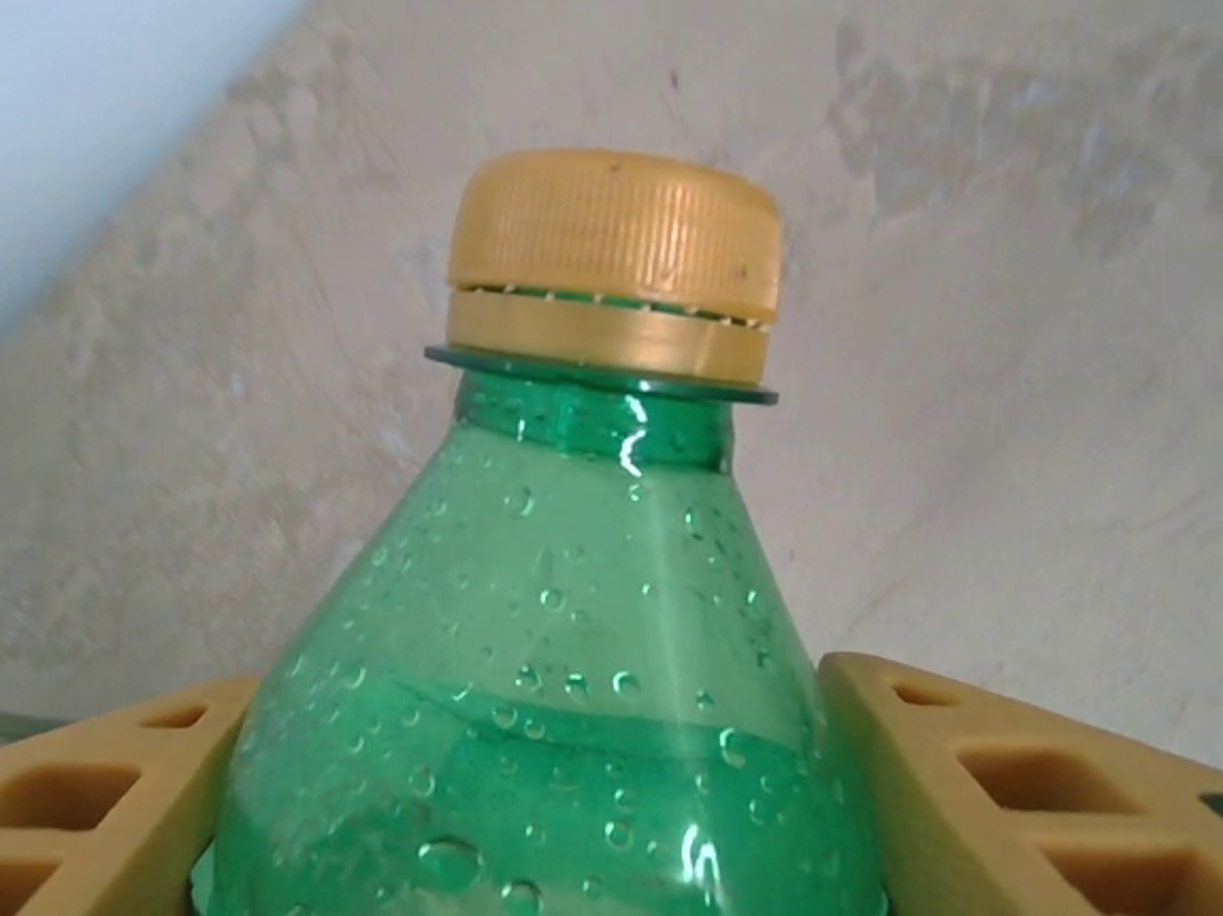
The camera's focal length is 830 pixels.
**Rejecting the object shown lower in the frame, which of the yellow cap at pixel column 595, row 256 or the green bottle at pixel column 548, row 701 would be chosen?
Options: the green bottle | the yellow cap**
the yellow cap

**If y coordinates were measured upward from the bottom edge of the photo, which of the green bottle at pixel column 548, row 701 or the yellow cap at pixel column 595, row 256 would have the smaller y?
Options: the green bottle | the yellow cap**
the green bottle

